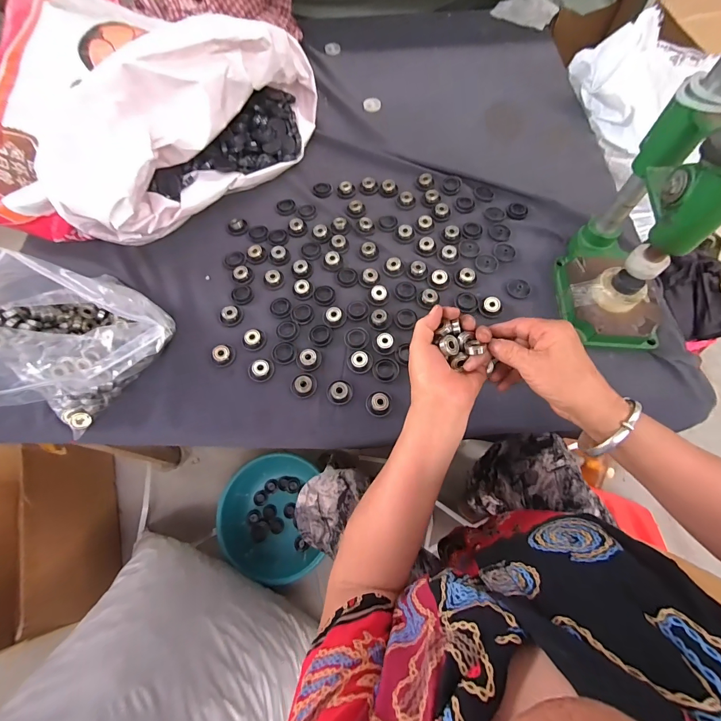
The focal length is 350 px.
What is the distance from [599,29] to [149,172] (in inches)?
67.64

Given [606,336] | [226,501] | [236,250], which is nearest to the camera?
[606,336]

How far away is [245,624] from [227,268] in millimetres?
590

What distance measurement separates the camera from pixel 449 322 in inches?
14.54

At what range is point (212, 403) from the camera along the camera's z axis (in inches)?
18.06

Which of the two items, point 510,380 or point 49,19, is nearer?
point 510,380

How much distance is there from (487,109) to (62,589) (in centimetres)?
125.5

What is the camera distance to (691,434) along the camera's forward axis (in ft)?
2.98

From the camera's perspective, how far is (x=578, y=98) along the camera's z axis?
27.18 inches

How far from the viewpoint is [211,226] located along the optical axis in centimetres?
57.7

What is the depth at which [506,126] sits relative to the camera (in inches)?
26.61

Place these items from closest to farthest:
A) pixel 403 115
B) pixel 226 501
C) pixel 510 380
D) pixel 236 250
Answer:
pixel 510 380 < pixel 236 250 < pixel 403 115 < pixel 226 501

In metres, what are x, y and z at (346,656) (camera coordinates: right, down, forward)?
(-0.010, 0.230, 0.270)

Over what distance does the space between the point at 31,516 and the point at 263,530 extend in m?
0.44

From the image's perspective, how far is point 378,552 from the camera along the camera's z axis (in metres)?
0.34

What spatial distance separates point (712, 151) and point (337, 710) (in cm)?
51.4

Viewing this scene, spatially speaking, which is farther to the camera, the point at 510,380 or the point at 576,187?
the point at 576,187

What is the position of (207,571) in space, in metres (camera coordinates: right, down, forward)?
(-0.284, 0.391, 0.646)

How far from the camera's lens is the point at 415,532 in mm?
354

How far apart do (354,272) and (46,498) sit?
0.75 m

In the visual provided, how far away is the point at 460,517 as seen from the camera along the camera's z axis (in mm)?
819

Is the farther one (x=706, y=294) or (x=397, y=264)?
(x=706, y=294)

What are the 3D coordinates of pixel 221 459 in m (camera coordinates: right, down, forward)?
(-0.361, 0.255, 0.901)
